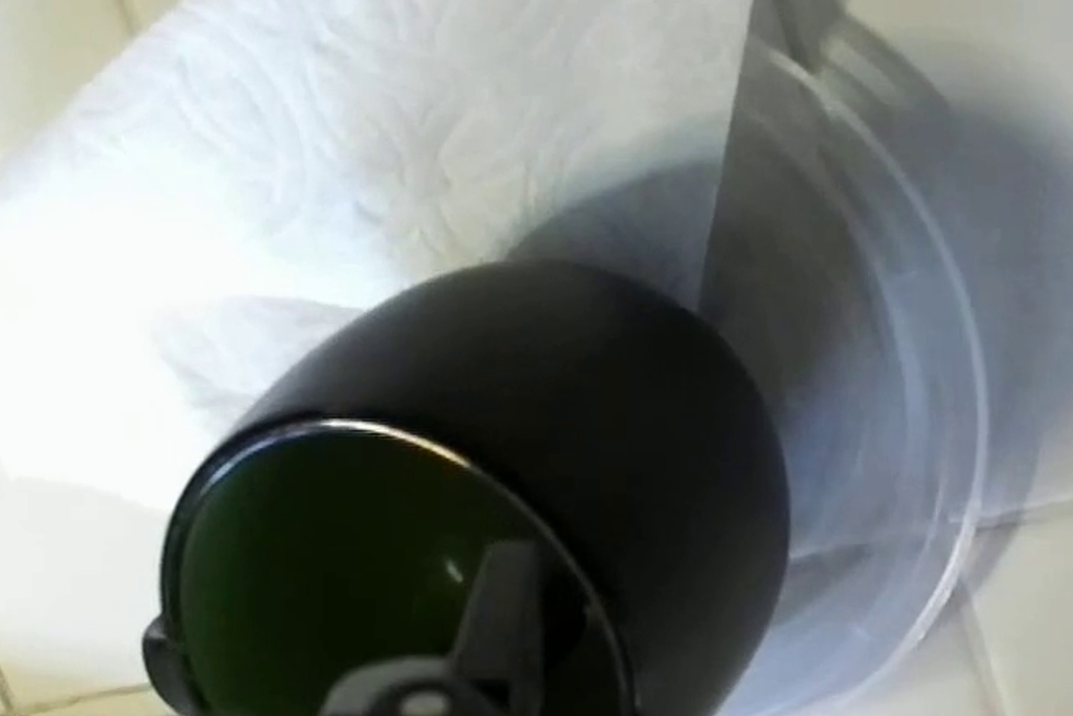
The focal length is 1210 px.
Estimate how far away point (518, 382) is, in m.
0.194
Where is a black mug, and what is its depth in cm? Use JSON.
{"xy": [528, 409], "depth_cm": 18.9}
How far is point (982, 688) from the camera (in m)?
0.281
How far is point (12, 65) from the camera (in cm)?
31.2
